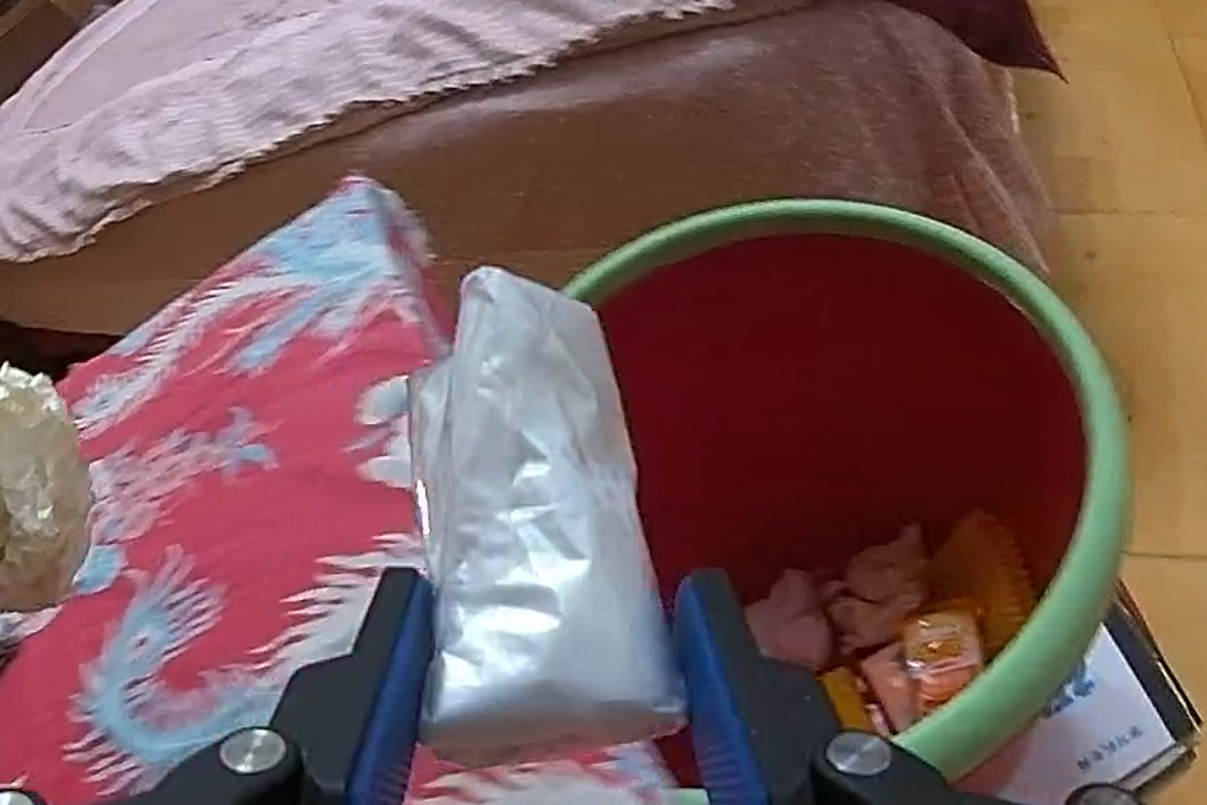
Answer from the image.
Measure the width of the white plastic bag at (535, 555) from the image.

0.030 m

